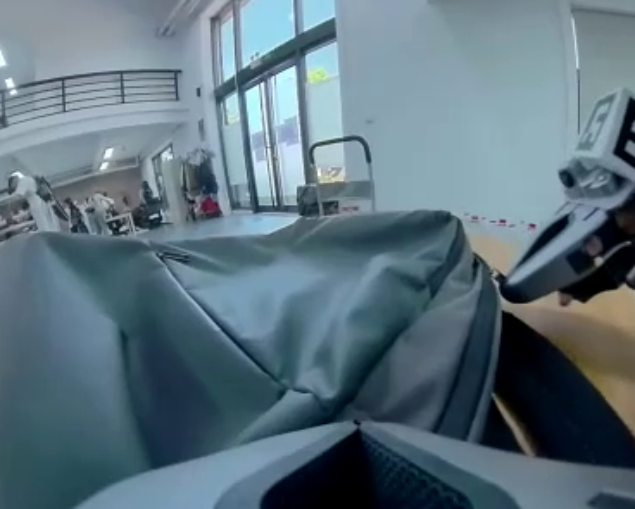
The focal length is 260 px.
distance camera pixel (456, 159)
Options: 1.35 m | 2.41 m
2.41 m
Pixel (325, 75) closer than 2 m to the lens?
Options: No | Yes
No
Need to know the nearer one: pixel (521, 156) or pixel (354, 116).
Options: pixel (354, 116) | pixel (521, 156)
pixel (521, 156)
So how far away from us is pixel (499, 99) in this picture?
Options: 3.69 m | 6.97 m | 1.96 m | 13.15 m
1.96 m
